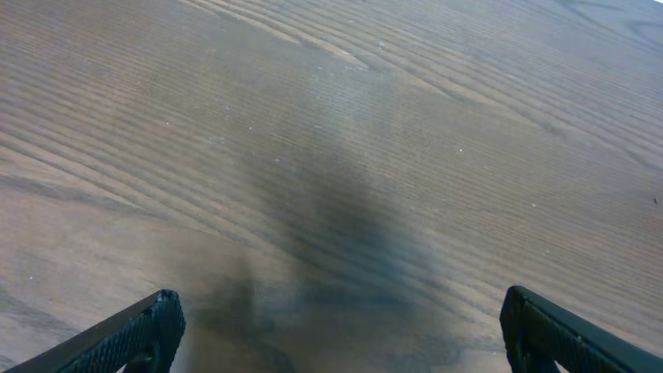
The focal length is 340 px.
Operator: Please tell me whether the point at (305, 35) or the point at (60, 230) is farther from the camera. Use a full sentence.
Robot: In terms of distance to the camera, between the point at (305, 35) and the point at (60, 230) the larger belongs to the point at (305, 35).
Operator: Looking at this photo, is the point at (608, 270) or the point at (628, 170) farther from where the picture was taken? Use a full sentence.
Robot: Of the two, the point at (608, 270) and the point at (628, 170), the farther is the point at (628, 170).
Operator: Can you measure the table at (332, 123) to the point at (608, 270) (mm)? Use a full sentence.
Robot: Measured point to point, the table at (332, 123) and the point at (608, 270) are 218 mm apart.
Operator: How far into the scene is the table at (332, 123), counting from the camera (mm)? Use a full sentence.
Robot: The range from the camera to the table at (332, 123) is 249 mm.
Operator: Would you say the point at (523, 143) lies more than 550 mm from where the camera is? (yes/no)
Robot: no
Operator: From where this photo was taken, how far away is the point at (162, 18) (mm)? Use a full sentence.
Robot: From the lens, the point at (162, 18) is about 273 mm away.
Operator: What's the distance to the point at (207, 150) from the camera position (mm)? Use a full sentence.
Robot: The point at (207, 150) lies at roughly 218 mm from the camera.
